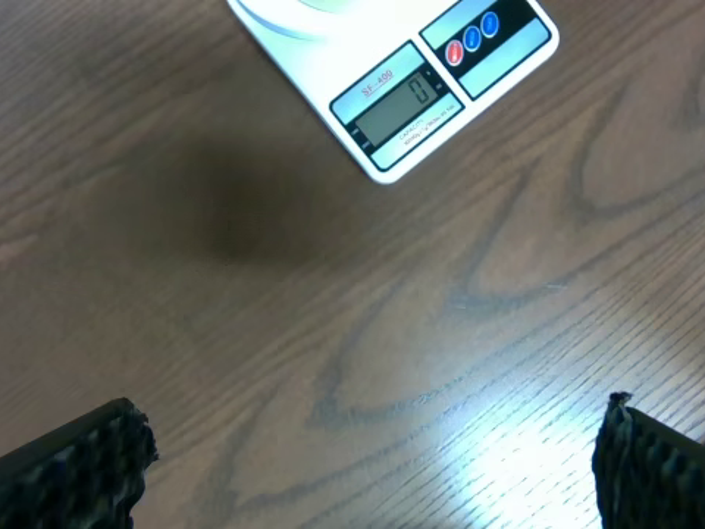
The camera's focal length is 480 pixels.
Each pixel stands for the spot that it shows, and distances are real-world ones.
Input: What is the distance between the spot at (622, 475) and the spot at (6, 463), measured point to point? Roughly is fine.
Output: 10cm.
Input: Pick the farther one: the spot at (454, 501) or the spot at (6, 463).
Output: The spot at (454, 501).
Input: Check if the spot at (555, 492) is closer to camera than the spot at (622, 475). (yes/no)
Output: No.
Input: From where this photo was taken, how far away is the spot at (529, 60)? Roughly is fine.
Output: 29cm.
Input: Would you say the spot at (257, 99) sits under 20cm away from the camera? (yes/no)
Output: No.
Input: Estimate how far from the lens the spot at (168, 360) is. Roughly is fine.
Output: 31cm.
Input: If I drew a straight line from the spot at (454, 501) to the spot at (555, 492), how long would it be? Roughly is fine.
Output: 6cm.
